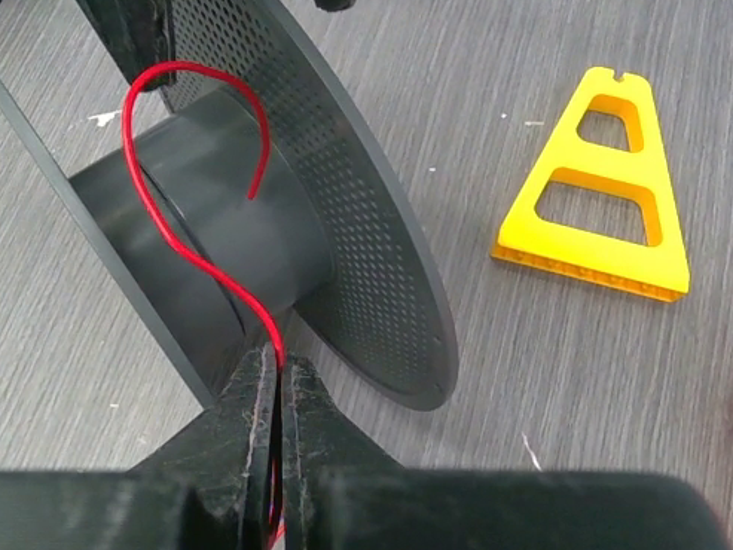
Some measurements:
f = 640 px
From where the picture was taken, pixel x=626, y=451 is about 318 millimeters away.
Pixel x=31, y=177 sits 339 millimeters from the camera.
Of pixel x=289, y=149 and pixel x=608, y=370, the shallower in depth is pixel x=289, y=149.
From where the picture was taken, pixel x=599, y=21 is about 413 millimeters away.
The range from the camera to pixel x=317, y=143 is 168 millimeters.
In this image, the depth of pixel x=672, y=98 is roughly 396 millimeters.
